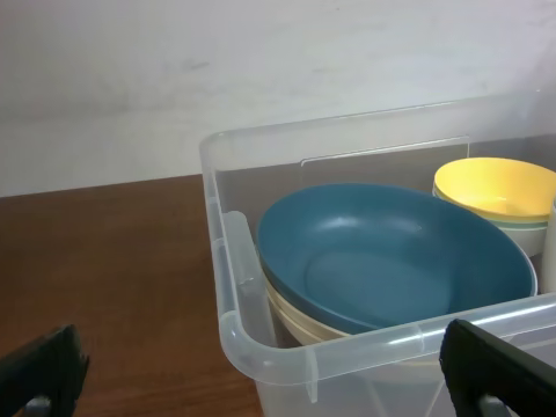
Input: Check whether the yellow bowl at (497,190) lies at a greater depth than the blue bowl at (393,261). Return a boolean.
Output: true
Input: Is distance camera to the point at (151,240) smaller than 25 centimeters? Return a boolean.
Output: false
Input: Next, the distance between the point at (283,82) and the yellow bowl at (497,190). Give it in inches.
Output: About 12.8 inches apart.
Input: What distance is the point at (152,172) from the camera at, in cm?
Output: 61.3 centimeters from the camera.
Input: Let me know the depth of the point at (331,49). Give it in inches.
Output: Its depth is about 21.9 inches.
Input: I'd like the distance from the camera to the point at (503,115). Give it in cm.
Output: 41.1 centimeters, roughly.
